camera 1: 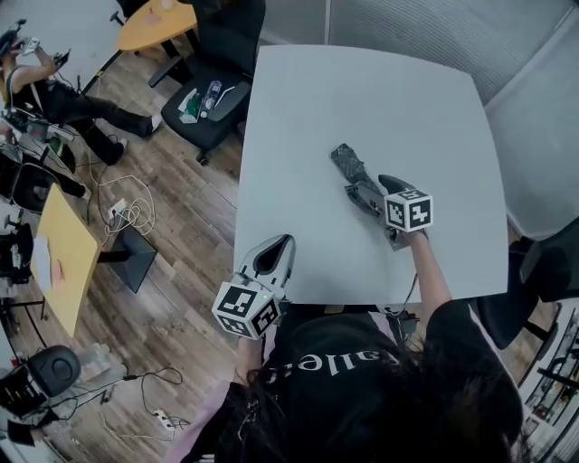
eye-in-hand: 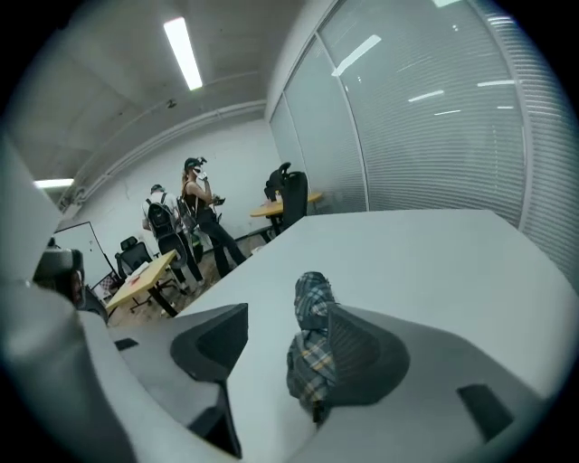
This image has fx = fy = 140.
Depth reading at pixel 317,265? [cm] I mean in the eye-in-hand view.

Approximately 36.7 centimetres.

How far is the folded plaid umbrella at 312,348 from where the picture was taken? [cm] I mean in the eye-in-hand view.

Approximately 12.4 centimetres.

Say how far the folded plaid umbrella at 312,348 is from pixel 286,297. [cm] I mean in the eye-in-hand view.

Approximately 17.3 centimetres.

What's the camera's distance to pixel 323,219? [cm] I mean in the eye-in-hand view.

Approximately 69.0 centimetres.

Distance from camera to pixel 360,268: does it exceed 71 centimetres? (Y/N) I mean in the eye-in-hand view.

N.

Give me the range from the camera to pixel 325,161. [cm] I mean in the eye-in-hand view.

Approximately 139.7 centimetres.

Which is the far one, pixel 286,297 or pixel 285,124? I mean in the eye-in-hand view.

Pixel 285,124.

